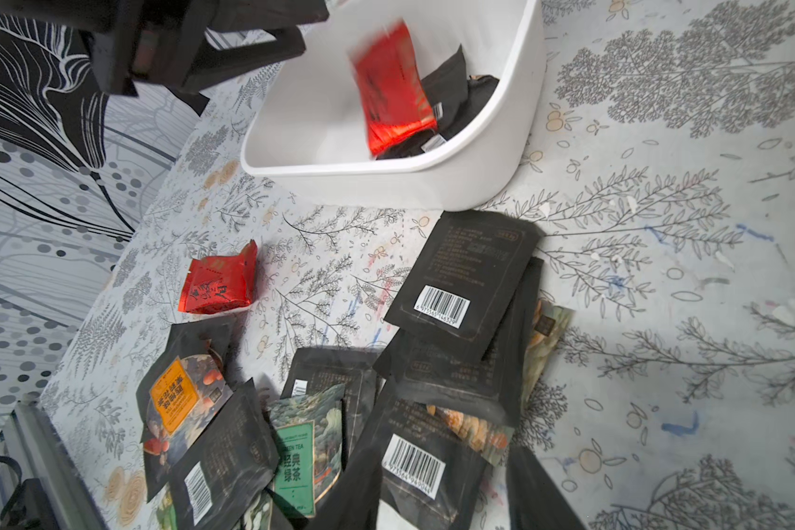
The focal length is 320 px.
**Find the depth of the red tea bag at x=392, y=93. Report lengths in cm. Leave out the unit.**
26.4

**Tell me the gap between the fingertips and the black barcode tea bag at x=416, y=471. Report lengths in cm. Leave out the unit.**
8.2

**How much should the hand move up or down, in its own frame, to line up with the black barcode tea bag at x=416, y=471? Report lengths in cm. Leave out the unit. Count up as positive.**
-6.7

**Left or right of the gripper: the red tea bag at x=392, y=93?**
left

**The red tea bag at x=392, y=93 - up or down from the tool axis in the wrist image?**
up

